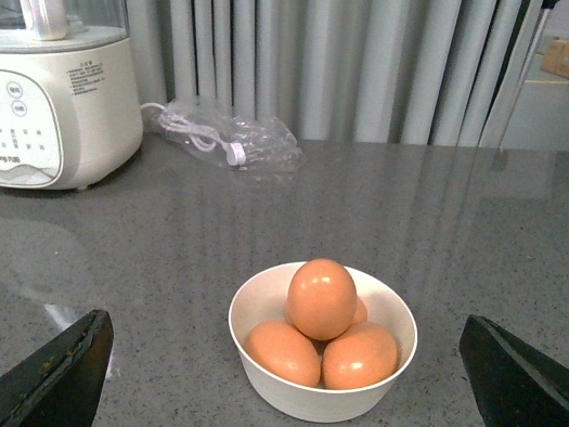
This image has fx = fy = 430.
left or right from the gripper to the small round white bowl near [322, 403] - Right
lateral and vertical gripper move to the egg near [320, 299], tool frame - Right: 3.5 centimetres, down: 9.1 centimetres
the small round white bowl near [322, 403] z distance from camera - 23.7 centimetres
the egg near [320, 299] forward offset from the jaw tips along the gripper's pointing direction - 12.1 centimetres
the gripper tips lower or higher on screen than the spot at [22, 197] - Lower
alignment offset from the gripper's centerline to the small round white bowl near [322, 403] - Right: 3.5 centimetres, down: 13.2 centimetres
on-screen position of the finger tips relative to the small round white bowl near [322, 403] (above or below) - Above
